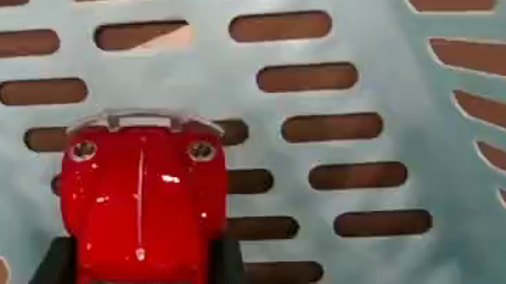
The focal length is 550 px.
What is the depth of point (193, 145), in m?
0.15
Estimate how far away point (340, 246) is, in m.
0.21
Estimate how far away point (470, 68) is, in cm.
16.0
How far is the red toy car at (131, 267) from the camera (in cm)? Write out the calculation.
True size ≈ 3.2 cm
Opposite edges: (75, 267), (210, 267)
Size in the image = 210 − 75 = 135 px
Distance = focal length × true size ÷ size in the image = 550 × 3.2 ÷ 135 = 13.0 cm
